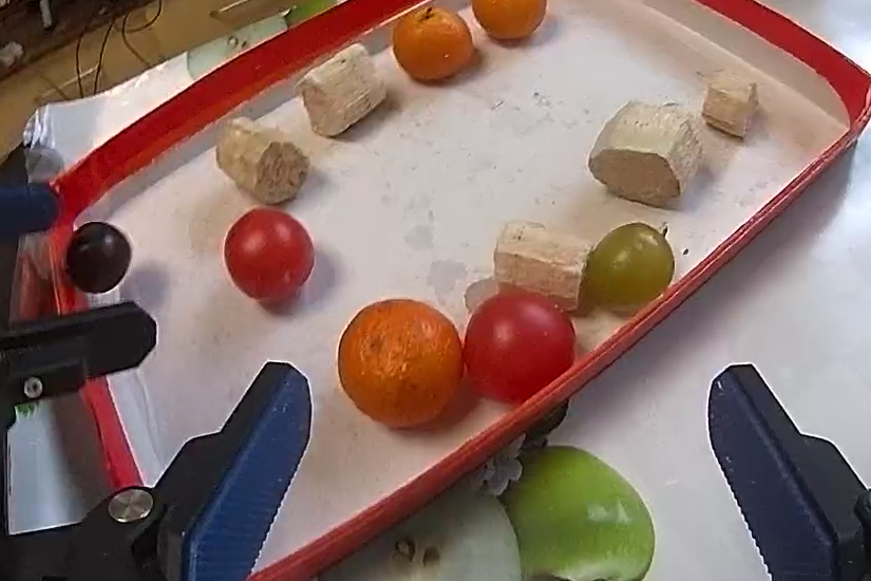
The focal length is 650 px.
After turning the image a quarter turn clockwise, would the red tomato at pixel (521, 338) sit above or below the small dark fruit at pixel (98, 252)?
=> below
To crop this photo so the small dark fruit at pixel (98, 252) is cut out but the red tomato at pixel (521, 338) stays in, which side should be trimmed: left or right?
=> left
